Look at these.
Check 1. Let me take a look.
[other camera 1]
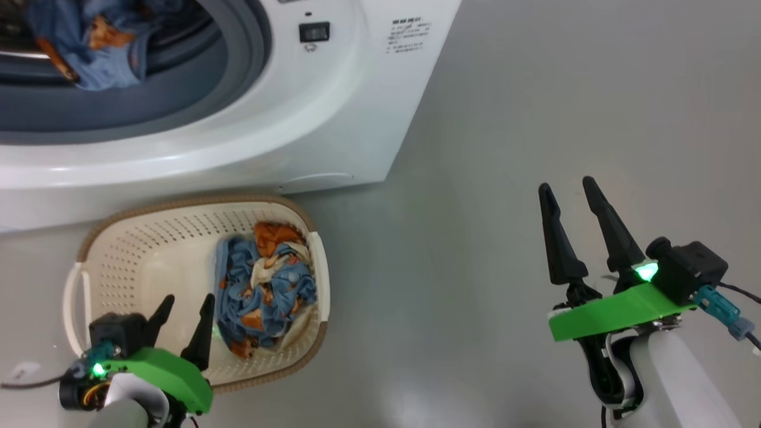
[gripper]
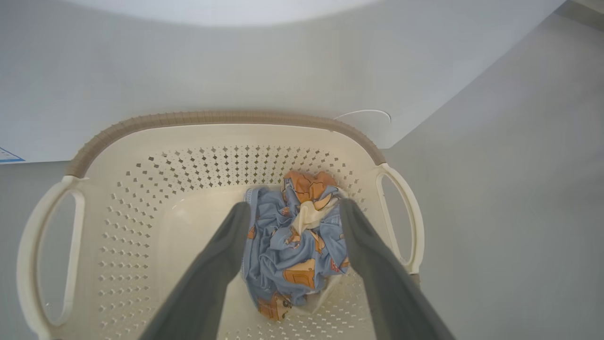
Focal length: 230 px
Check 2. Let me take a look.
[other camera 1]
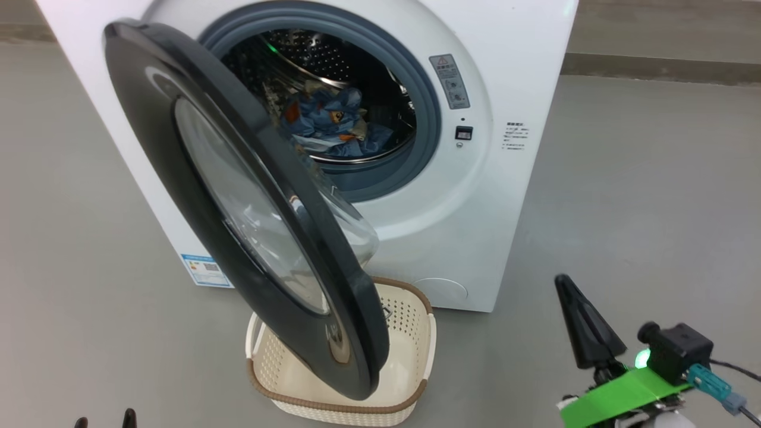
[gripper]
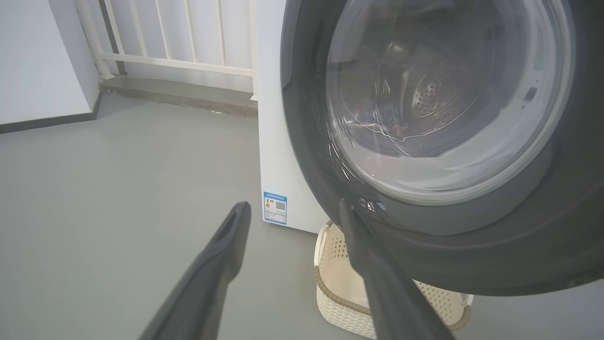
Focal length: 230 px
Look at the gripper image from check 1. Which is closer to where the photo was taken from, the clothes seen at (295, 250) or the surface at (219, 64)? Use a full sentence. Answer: Out of the clothes seen at (295, 250) and the surface at (219, 64), closest to the camera is the surface at (219, 64).
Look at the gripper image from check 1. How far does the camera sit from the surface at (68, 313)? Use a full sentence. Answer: The range from the camera to the surface at (68, 313) is 6.1 in.
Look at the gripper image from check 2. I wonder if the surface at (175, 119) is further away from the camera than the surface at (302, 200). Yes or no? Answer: Yes
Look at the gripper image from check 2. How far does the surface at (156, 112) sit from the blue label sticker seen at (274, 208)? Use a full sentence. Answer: The distance of the blue label sticker seen at (274, 208) from the surface at (156, 112) is about 48.7 in.
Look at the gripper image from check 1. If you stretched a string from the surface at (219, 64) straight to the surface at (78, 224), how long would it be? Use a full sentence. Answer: The direct distance between the surface at (219, 64) and the surface at (78, 224) works out to 7.0 in.
